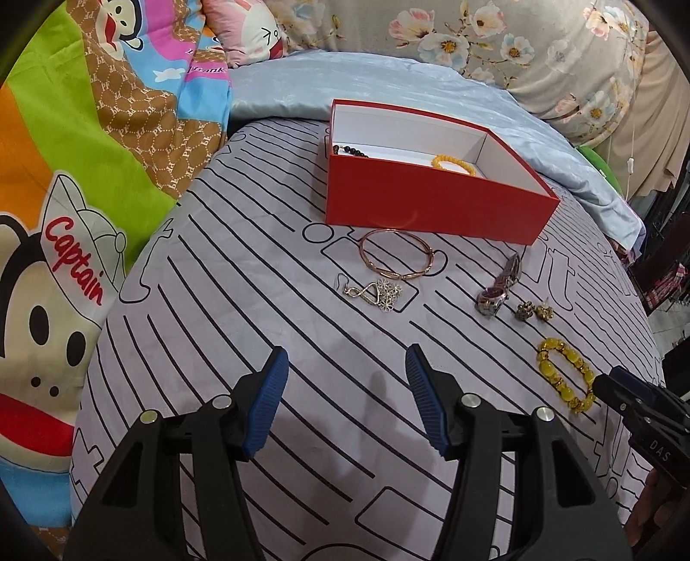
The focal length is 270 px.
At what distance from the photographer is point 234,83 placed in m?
0.425

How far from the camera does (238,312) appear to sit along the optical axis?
163mm

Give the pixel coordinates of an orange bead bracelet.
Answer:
(453,164)

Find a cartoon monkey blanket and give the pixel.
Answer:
(86,181)

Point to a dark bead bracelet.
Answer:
[352,150]

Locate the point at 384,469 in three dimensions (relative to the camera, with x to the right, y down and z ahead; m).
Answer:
(0.021, 0.102, 0.116)

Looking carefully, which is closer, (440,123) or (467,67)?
(440,123)

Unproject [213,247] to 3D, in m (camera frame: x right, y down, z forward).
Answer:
(-0.105, -0.026, 0.191)

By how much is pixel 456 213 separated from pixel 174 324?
236 millimetres

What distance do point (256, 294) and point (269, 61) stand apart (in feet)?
3.005

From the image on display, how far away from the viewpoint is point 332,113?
0.241 metres

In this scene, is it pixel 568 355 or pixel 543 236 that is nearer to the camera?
pixel 568 355

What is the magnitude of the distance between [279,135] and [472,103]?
1.935ft

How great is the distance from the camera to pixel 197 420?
0.206 feet

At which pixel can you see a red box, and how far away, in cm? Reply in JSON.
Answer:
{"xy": [436, 202], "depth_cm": 20.2}

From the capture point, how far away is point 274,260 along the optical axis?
191mm

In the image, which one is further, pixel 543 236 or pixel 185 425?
pixel 543 236

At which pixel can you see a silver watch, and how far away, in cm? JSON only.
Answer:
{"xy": [500, 291], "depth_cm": 18.5}

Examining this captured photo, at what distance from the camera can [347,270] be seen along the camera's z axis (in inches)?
7.65

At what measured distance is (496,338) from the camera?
0.173 metres

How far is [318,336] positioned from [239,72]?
0.747 metres

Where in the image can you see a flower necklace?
[380, 294]

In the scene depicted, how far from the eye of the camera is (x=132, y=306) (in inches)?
5.93
